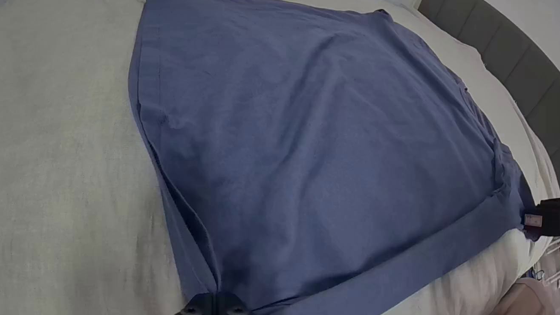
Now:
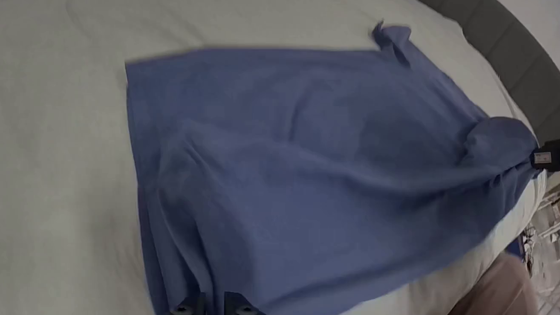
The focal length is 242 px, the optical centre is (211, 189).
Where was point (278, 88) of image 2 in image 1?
[287, 52]
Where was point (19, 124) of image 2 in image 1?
[23, 67]
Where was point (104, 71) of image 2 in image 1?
[114, 30]
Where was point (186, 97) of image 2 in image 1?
[187, 48]
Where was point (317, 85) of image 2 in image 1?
[330, 58]
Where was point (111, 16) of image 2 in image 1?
out of view
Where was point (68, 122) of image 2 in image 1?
[68, 65]
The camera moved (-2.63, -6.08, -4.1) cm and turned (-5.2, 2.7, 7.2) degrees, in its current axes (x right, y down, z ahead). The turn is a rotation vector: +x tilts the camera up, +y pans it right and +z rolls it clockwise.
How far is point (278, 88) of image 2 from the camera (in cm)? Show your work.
Same point in image 1: (287, 52)
Lens distortion: too large to triangulate
Depth: about 25.7 cm
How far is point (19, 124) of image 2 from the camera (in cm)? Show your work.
Same point in image 1: (23, 67)
Lens distortion: too large to triangulate
Depth: about 23.9 cm
